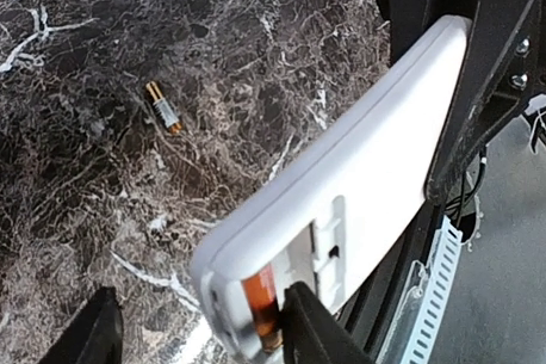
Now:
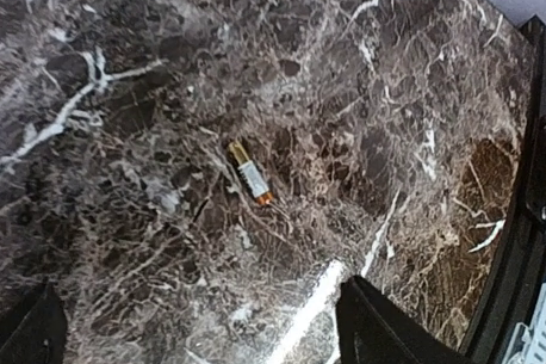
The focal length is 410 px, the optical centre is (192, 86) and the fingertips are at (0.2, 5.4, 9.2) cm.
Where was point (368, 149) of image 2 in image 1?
[265, 99]
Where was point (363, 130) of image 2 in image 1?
[260, 84]
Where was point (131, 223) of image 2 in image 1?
[65, 143]
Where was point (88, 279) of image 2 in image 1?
[29, 189]
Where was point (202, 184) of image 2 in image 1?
[124, 115]
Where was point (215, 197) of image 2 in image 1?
[135, 126]
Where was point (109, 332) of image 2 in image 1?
[46, 235]
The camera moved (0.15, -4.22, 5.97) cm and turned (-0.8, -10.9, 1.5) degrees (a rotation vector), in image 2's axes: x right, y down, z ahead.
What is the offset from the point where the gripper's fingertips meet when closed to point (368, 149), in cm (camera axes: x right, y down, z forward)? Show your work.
Match in image 1: (265, 99)
Lens distortion: too large to triangulate
Estimated depth: about 28.0 cm
Right of the camera: about 12.9 cm
Down from the camera: about 4.7 cm
From the fingertips = (right, down, depth) - fingertips = (12.9, 4.7, 28.0) - (0.2, 5.4, 9.2) = (12.7, -0.7, 18.8) cm
Is that point where the fingertips would close? no
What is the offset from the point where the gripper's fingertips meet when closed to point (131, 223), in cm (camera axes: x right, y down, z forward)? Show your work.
Match in image 1: (65, 143)
Lens distortion: small
Without the rotation = (65, 143) rotated by (0.8, 10.9, -1.5) degrees = (148, 137)
Parallax in y = 137 - 223 = -86 px
Pixels from centre = 137 - 86 = 51 px
Depth = (focal length * move down - pixels from centre * move ahead) / parallax = (410 * (-4.22) - 51 * 5.97) / (-86) = (-1730.2 - 304.47) / (-86) = -2034.67 / (-86) = 23.7 cm
Right of the camera: about -3.7 cm
Down from the camera: about 8.3 cm
From the fingertips = (right, down, depth) - fingertips = (-3.7, 8.3, 23.7) - (0.2, 5.4, 9.2) = (-3.9, 2.9, 14.5) cm
Is that point where the fingertips would close? no
